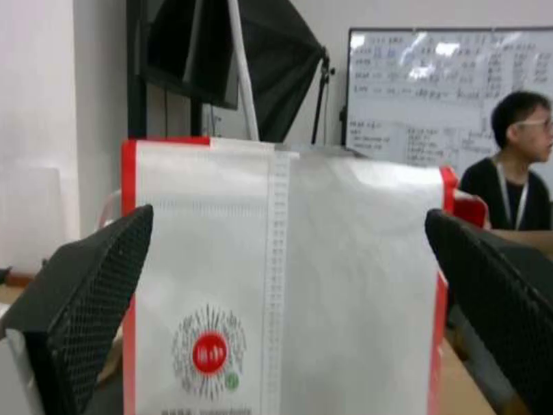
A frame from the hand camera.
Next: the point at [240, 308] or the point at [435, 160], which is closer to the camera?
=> the point at [240, 308]
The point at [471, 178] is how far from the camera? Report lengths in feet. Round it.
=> 5 feet
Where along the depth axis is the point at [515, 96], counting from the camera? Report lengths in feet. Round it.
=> 5 feet
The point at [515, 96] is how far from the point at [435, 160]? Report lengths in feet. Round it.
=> 3 feet
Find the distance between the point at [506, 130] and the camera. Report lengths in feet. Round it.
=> 5 feet
